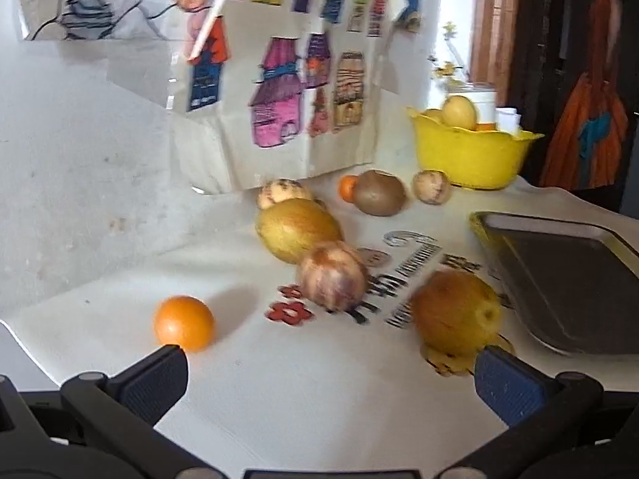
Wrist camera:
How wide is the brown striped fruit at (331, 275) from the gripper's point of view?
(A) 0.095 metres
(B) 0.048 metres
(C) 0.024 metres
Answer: (B)
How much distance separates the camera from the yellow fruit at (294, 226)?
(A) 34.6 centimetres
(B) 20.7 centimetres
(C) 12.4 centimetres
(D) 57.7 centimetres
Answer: (A)
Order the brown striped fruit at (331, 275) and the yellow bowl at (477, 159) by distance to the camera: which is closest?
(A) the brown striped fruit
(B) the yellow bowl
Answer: (A)
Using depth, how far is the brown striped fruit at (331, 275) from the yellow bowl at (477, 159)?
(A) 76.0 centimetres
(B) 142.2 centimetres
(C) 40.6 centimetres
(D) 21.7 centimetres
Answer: (C)
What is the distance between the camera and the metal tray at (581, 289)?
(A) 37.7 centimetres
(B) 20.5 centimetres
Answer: (A)
